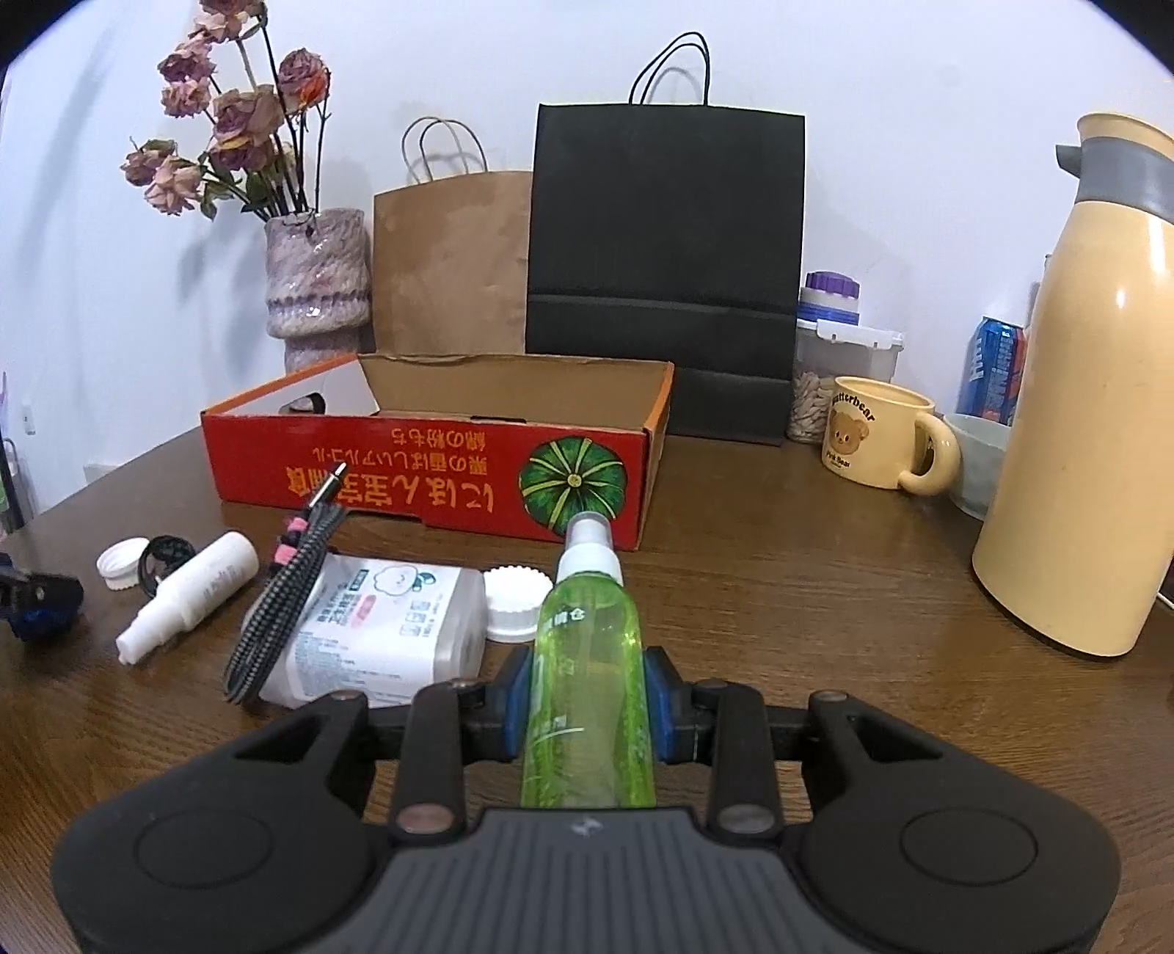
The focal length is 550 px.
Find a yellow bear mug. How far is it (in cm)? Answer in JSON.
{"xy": [878, 435], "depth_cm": 40.0}
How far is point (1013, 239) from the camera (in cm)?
43.8
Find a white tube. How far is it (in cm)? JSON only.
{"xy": [226, 564], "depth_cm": 24.2}
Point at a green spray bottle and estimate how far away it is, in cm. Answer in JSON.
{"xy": [588, 746], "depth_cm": 10.0}
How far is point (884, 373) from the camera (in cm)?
46.0
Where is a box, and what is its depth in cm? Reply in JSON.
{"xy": [503, 445], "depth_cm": 29.3}
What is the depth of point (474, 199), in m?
0.50
